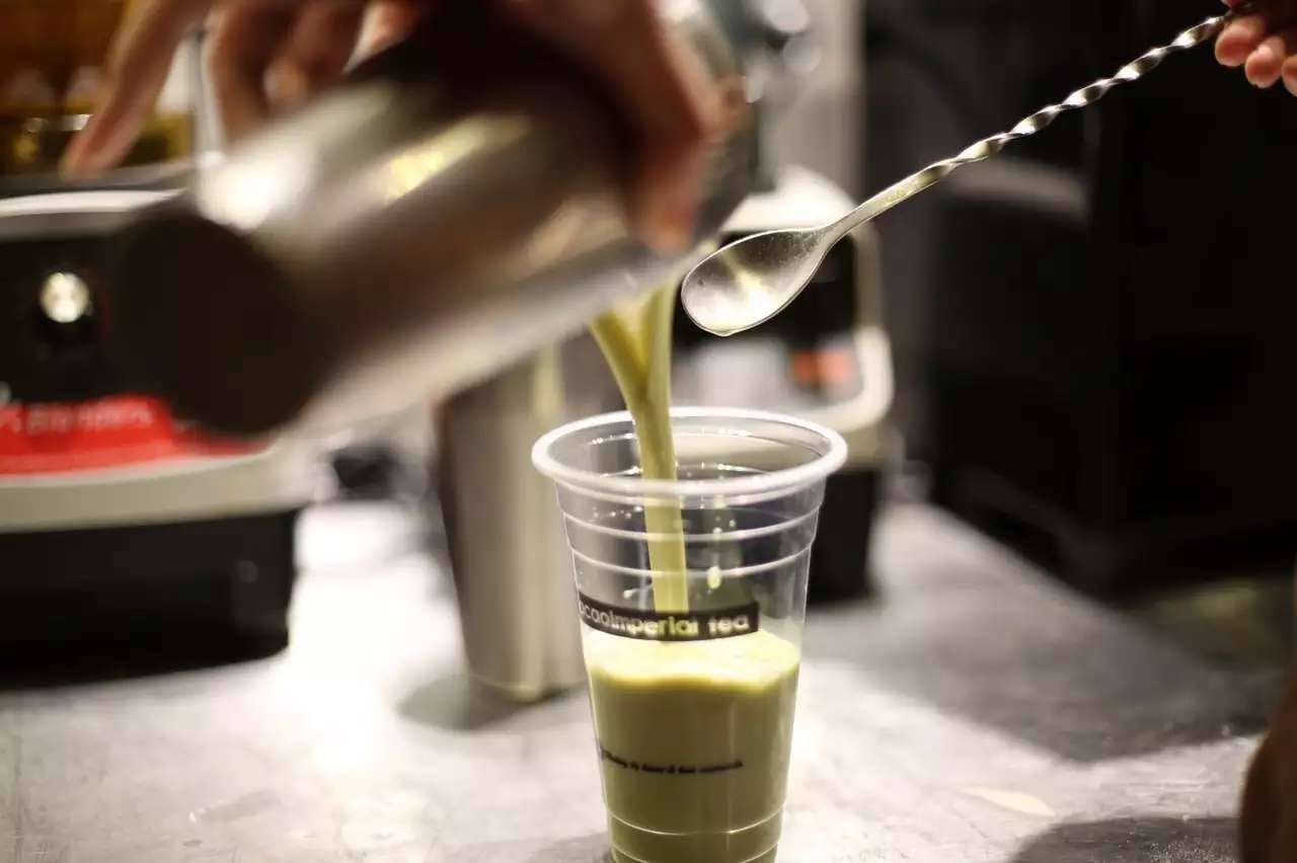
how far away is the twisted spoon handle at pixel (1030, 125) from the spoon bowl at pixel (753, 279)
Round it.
10 cm
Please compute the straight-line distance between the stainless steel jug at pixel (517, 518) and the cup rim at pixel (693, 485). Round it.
18 cm
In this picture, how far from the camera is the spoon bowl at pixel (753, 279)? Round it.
62 cm
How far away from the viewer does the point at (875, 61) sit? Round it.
98 cm
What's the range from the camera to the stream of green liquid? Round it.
61 cm
